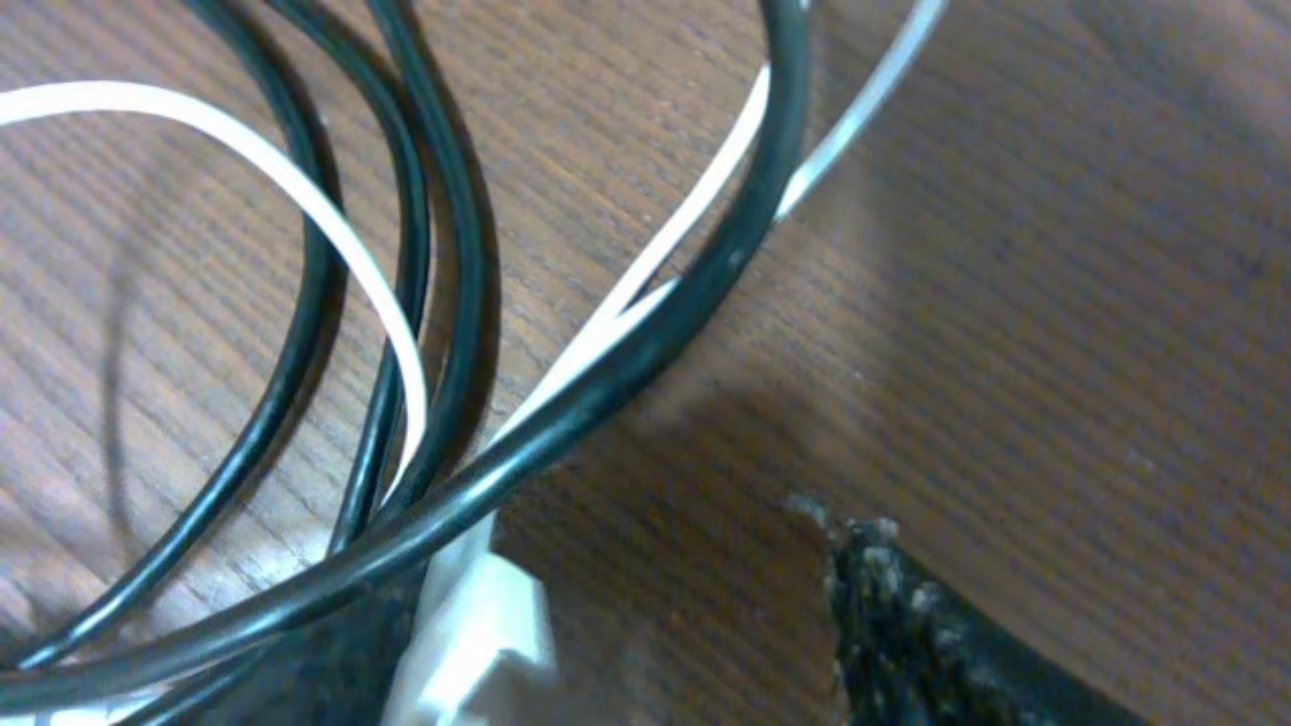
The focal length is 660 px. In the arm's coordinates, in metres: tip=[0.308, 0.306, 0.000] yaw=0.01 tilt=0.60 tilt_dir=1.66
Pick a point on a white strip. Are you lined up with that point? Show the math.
White strip: pixel (55, 99)
Where the gripper would land if lowered vertically: (640, 591)
Gap right in the image ≈ -0.107 m
Gap up in the image ≈ 0.084 m
Image right, in the arm's axes = (cos(yaw), sin(yaw)) = (cos(0.01), sin(0.01)) = (1.000, 0.010)
Image up, in the arm's axes = (-sin(yaw), cos(yaw)) = (-0.010, 1.000)
Move = gap right * image right + gap up * image up = -0.107 * (1.000, 0.010) + 0.084 * (-0.010, 1.000) = (-0.108, 0.083) m
Goal = tip + move = (0.308, 0.306) + (-0.108, 0.083) = (0.200, 0.389) m
Distance to move = sqrt((-0.108)^2 + 0.083^2) = 0.136 m
Lined up (within 0.02 m)? 0.136 >= 0.02, so no
